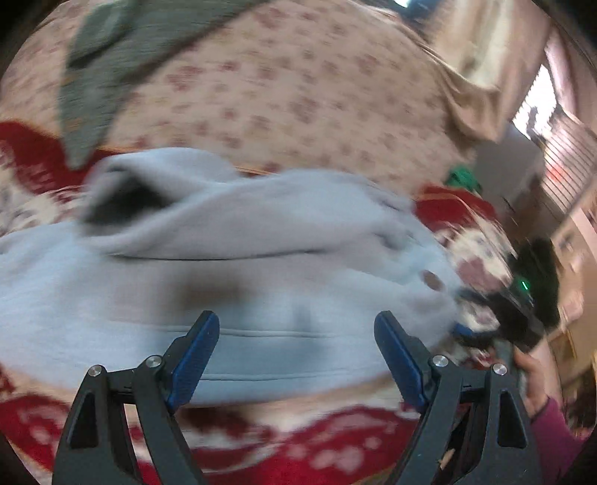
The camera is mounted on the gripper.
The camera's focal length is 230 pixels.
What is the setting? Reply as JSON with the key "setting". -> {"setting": "bedroom"}
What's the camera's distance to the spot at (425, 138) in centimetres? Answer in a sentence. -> Relative to the camera, the spot at (425, 138) sits at a depth of 57.6 cm.
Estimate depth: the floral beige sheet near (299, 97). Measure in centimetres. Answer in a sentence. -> The camera sees the floral beige sheet near (299, 97) at a depth of 40.1 cm.
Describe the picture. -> Two black and blue gripper fingers reach toward a partly folded light blue garment on a bed with patterned covers, while a person's hand holds another dark device at the right.
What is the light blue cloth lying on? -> A red and cream patterned blanket
